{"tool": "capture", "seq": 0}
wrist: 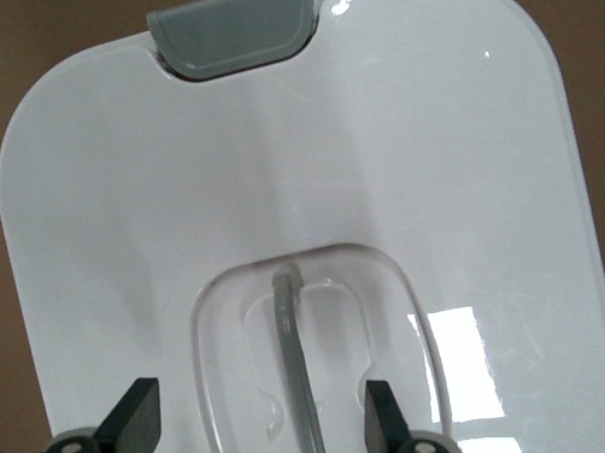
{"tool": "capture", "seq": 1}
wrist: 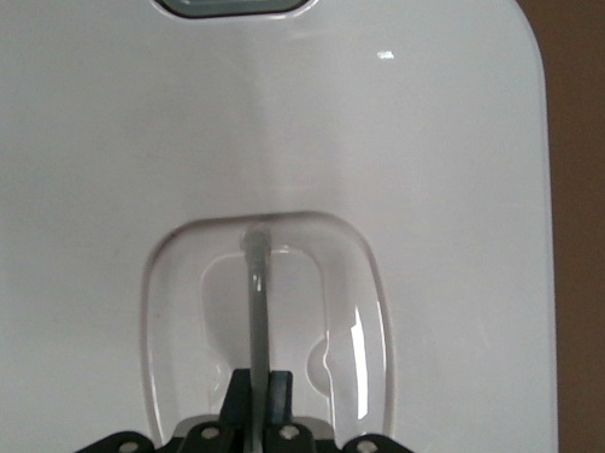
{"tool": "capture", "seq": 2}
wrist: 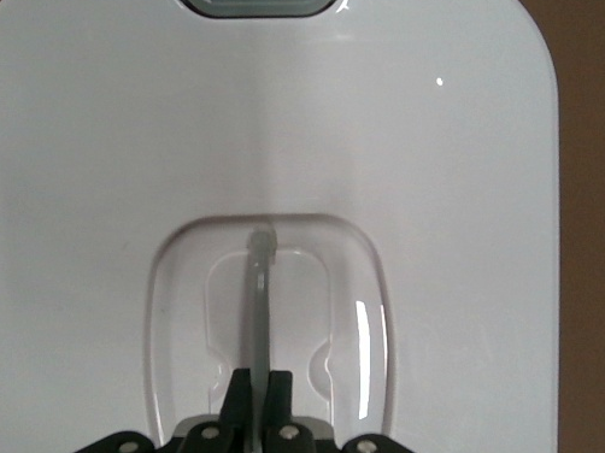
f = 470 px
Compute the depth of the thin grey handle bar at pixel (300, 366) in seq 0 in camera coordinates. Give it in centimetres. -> 18.6 centimetres.
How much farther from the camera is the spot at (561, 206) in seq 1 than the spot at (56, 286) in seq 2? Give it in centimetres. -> 15.9 centimetres.
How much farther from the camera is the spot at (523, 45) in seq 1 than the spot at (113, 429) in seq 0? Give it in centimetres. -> 5.0 centimetres.
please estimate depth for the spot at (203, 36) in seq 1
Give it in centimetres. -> 16.6 centimetres.
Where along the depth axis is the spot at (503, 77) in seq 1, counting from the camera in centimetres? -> 17.1 centimetres.
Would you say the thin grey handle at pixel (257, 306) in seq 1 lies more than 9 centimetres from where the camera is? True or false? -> True.
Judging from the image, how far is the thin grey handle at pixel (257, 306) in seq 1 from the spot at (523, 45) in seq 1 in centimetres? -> 13.4 centimetres.
